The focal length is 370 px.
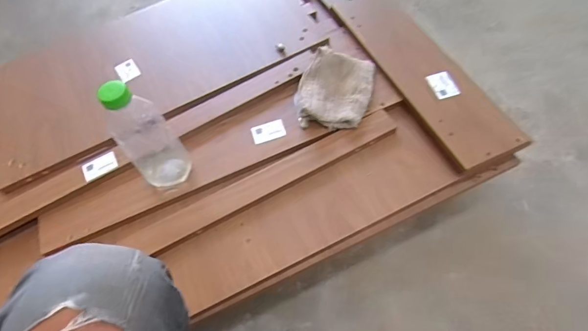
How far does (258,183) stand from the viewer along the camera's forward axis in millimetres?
659

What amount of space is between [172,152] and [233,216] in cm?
15.8

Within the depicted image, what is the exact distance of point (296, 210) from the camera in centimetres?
63.0

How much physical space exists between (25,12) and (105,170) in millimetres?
924

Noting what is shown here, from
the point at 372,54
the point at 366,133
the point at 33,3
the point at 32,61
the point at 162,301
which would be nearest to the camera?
the point at 162,301

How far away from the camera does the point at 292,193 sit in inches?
25.47

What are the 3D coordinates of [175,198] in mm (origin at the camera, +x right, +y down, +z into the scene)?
(-212, 58, 659)

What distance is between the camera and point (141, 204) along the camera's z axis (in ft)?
2.144

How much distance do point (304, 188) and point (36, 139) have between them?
54.0 centimetres

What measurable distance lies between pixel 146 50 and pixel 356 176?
54.6 centimetres

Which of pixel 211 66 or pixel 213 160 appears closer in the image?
pixel 213 160

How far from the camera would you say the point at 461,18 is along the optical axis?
1057 mm

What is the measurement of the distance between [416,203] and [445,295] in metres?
0.194

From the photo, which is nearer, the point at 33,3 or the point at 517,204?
the point at 517,204

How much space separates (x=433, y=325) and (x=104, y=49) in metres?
0.913

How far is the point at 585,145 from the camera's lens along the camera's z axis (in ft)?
2.539

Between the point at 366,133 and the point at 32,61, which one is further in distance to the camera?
the point at 32,61

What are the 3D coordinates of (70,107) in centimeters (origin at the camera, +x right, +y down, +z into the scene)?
(-46.4, -11.9, 76.4)

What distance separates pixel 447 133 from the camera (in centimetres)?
63.5

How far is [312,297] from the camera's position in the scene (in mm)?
696

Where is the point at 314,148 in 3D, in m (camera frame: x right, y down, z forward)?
(0.038, -0.032, 0.676)

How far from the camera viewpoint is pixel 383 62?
745 mm

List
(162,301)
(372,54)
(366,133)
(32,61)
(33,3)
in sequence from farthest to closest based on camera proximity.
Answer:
1. (33,3)
2. (32,61)
3. (372,54)
4. (366,133)
5. (162,301)
